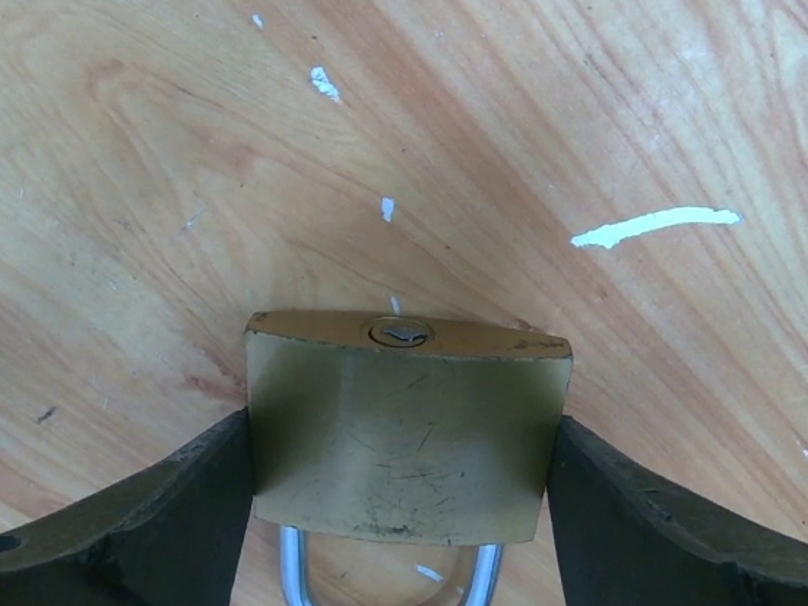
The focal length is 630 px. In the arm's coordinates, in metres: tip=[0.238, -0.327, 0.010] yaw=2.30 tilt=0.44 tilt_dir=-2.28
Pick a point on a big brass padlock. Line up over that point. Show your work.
Big brass padlock: pixel (408, 405)
Spot straight below the gripper: (402, 422)
Error right in the image ~ 0.001 m
Error up in the image ~ 0.016 m
Image right, in the arm's axes = (cos(yaw), sin(yaw)) = (cos(2.30), sin(2.30)) = (-0.666, 0.746)
Image up, in the arm's axes = (-sin(yaw), cos(yaw)) = (-0.746, -0.666)
Move = error right * image right + error up * image up = 0.001 * (-0.666, 0.746) + 0.016 * (-0.746, -0.666) = (-0.013, -0.010) m
Target = tip + move = (0.238, -0.327) + (-0.013, -0.010) = (0.225, -0.337) m
Length of the move = sqrt((-0.013)**2 + (-0.010)**2) = 0.016 m
Lined up already (within 0.02 m)? 0.016 < 0.02, so yes
